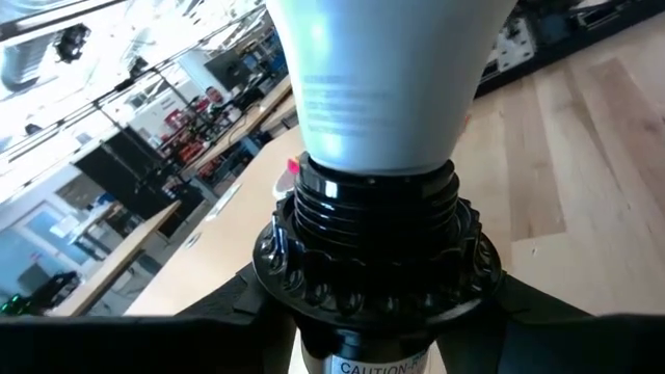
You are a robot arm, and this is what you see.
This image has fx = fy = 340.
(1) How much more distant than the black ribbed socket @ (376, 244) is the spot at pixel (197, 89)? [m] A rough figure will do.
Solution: The depth gap between the black ribbed socket @ (376, 244) and the farther spot at pixel (197, 89) is 4.5 meters.
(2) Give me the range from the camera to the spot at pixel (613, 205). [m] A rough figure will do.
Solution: The spot at pixel (613, 205) appears at a camera distance of 0.3 meters.
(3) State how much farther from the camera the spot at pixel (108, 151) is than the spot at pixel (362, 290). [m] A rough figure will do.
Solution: From the camera, the spot at pixel (108, 151) is more distant than the spot at pixel (362, 290) by 3.5 meters.
